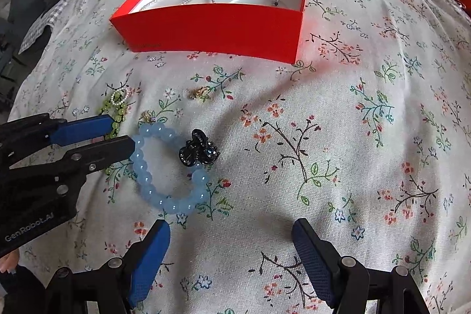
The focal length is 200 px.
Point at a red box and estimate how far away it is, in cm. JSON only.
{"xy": [244, 29], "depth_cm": 12.8}
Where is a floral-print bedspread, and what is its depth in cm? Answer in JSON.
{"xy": [368, 139], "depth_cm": 12.3}
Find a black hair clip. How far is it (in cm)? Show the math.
Location: (199, 149)
Endpoints: (186, 141), (209, 164)
Size in pixels = √((209 − 186)² + (164 − 141)²) = 33 px
Actual size ≈ 2.1 cm
Distance = focal length × actual size ÷ size in pixels = 200 × 2.1 ÷ 33 = 12.7 cm
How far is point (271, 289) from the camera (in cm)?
10.8
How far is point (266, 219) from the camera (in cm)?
12.2
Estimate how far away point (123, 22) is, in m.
0.134
